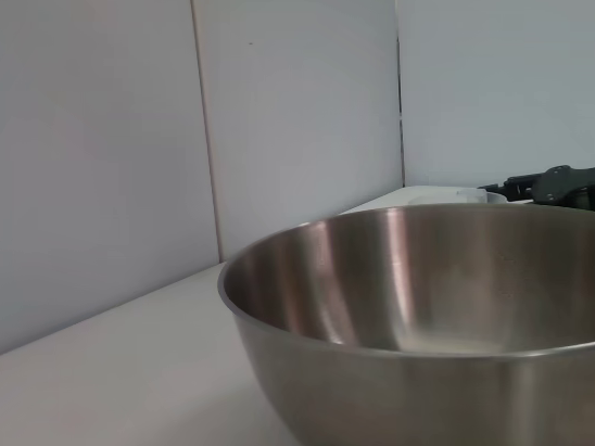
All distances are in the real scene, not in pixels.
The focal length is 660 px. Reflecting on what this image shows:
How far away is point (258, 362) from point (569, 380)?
11.8 cm

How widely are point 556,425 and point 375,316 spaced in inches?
7.23

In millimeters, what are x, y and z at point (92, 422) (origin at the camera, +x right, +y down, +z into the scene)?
(-112, 109, 368)

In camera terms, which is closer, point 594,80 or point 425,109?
point 594,80

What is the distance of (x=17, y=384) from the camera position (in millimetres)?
423

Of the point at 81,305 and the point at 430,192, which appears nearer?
the point at 81,305

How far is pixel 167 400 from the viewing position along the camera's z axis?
0.384m

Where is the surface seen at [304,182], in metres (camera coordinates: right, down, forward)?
(0.008, -0.046, 0.749)

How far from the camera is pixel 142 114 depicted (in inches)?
21.96

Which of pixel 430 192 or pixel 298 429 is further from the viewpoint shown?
pixel 430 192

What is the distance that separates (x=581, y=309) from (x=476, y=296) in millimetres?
62

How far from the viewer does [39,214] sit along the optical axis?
0.493m

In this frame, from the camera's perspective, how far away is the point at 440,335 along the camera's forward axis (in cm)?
39.6

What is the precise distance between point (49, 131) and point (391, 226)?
264 mm

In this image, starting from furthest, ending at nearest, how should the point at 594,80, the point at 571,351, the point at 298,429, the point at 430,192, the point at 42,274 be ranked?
the point at 430,192 → the point at 594,80 → the point at 42,274 → the point at 298,429 → the point at 571,351

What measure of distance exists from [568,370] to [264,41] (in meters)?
0.530

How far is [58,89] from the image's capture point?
0.495 meters

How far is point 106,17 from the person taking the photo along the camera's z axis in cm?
52.4

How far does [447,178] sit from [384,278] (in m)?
0.530

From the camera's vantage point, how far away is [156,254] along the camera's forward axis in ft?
1.912

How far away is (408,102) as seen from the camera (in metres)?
0.915

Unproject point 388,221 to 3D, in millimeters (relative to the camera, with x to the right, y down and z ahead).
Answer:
(57, -1, 411)

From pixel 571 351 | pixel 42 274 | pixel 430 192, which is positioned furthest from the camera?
pixel 430 192
